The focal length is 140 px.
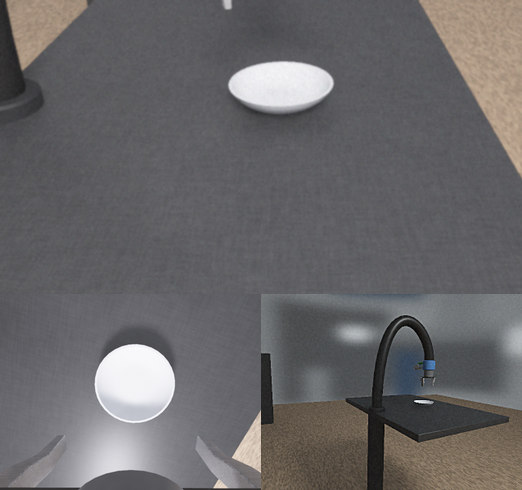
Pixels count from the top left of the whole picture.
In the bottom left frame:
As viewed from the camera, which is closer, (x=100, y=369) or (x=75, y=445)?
(x=100, y=369)

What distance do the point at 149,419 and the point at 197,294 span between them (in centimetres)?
19.7

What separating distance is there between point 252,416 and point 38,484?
441 mm

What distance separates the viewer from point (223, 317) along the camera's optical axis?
20.4 centimetres

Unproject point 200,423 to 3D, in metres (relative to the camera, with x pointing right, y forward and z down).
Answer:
(0.127, 0.248, 0.058)

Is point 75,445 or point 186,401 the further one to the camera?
point 75,445

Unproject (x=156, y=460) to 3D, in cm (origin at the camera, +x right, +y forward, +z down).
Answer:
(5.1, 27.0, 13.5)

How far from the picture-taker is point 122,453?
267 millimetres

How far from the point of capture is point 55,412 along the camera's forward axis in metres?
0.246

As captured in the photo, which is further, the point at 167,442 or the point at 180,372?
the point at 167,442

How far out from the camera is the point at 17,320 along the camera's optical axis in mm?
209

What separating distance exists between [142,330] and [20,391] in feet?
0.761

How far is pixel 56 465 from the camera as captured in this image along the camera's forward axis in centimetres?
27.6

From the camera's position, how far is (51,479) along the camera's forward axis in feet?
0.937

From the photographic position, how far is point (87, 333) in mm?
212

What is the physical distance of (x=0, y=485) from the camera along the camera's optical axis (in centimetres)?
6.5

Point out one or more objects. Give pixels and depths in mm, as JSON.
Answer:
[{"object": "bowl", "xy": [134, 383], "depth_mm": 227}]

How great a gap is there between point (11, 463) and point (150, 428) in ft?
0.954
